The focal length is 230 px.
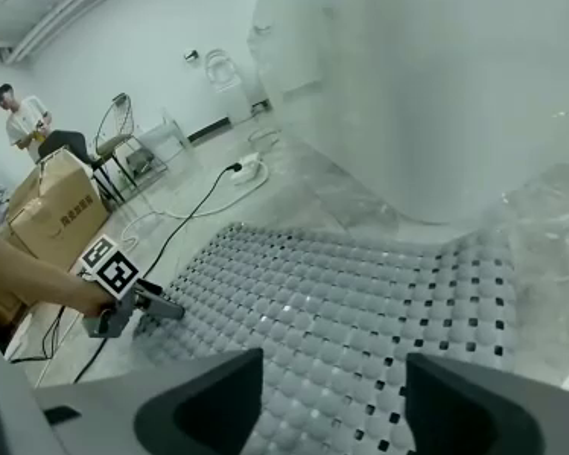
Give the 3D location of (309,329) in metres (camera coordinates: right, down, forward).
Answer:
(0.031, 0.139, 0.294)

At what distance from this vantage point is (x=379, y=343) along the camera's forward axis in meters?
0.234

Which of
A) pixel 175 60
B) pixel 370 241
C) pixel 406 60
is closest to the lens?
pixel 406 60

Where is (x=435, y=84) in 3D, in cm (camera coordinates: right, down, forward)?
(17.2, -17.8, 21.3)

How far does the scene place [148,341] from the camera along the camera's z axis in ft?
1.355

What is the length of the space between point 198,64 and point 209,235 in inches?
129.51

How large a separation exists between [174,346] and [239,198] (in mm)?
488

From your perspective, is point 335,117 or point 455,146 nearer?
point 455,146

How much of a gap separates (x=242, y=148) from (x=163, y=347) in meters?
1.222

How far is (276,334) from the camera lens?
31.3cm

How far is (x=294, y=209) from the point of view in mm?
568

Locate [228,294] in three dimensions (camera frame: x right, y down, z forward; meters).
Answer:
(-0.106, 0.123, 0.421)

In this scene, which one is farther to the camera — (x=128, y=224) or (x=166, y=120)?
(x=166, y=120)

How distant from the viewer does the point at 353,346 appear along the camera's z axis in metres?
0.248

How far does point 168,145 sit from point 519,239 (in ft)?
11.022

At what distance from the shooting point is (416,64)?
0.212 meters

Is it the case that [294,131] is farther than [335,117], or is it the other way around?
[294,131]

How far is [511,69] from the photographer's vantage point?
184mm

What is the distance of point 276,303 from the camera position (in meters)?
0.357

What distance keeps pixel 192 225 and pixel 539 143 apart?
0.931 m

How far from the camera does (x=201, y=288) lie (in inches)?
18.53

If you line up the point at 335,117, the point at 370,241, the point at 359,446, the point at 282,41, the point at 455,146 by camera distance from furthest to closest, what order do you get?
the point at 282,41 → the point at 335,117 → the point at 370,241 → the point at 455,146 → the point at 359,446

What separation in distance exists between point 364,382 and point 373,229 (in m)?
0.267
